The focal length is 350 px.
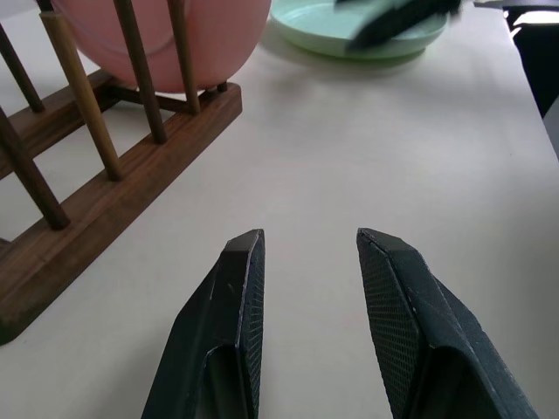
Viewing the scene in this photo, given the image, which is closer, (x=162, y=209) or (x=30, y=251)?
(x=30, y=251)

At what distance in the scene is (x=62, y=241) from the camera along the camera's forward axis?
15.1 centimetres

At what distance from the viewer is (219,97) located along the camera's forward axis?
0.813 ft

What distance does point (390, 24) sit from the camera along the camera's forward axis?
10.75 inches

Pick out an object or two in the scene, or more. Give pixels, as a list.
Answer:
- green plate [349,36]

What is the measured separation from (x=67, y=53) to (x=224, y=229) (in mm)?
104

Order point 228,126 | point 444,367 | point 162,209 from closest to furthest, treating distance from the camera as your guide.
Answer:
point 444,367
point 162,209
point 228,126

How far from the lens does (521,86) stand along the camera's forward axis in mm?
312

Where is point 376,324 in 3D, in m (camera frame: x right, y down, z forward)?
(0.023, 0.028, 0.083)

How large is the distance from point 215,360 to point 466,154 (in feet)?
0.765

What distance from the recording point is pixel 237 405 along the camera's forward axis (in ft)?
0.206

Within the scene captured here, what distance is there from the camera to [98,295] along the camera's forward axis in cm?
15.4

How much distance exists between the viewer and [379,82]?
311 millimetres

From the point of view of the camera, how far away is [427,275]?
0.227 feet

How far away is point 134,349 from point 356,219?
124 millimetres

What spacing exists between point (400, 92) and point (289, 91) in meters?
0.096

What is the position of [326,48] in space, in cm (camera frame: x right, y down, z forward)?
(4.4, -15.6, 32.8)

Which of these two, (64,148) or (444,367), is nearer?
(444,367)
